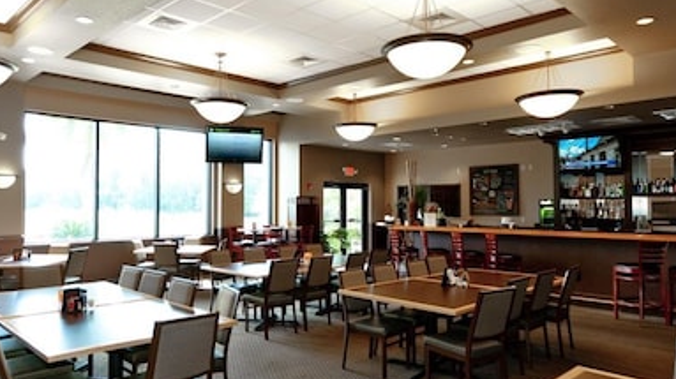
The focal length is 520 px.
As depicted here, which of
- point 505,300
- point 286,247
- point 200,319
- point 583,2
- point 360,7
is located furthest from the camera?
point 286,247

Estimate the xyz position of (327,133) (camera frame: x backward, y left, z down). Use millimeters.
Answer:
(-11206, 258, -1195)

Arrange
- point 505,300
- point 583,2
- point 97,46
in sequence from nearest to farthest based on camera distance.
point 505,300 → point 583,2 → point 97,46

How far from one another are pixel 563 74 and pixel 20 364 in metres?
7.69

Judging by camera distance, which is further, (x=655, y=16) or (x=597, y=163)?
(x=597, y=163)

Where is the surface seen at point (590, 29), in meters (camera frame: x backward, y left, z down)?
(-5.94, -2.71, -1.73)

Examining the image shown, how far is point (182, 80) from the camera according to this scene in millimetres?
8075

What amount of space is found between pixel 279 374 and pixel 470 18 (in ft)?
14.8

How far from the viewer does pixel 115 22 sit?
5.45m

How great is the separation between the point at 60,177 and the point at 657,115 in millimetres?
9606

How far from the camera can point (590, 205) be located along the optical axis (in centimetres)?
1000

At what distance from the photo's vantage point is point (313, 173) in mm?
12535

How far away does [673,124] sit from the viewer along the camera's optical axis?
28.5 ft

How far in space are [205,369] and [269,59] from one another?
5.61 meters

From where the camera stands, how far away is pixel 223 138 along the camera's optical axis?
9800 millimetres

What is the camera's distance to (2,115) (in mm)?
7836

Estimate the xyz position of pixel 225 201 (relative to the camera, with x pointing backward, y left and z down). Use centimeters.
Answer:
(-1098, 244, 28)

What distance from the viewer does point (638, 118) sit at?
27.2ft

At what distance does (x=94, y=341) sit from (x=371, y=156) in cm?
1187

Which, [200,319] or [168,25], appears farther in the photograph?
[168,25]

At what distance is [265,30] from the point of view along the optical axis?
257 inches

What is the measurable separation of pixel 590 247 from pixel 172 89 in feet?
23.2

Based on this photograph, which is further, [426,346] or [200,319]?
[426,346]
